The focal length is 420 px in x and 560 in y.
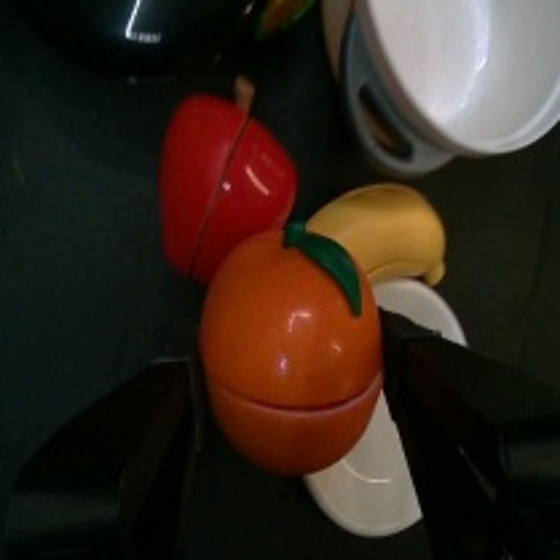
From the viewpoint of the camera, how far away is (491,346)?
25.6cm

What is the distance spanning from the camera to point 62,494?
0.231 ft

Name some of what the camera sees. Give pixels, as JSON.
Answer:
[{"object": "yellow banana", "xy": [376, 237]}, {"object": "red apple", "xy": [223, 180]}, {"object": "small white dish", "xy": [381, 475]}, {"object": "pot", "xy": [488, 33]}]

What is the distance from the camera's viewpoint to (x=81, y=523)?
0.07m

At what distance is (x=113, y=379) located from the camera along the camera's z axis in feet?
0.67

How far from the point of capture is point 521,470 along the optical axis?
0.07m

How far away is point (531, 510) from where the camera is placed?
2.81 inches

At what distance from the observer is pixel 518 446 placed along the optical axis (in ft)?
0.24
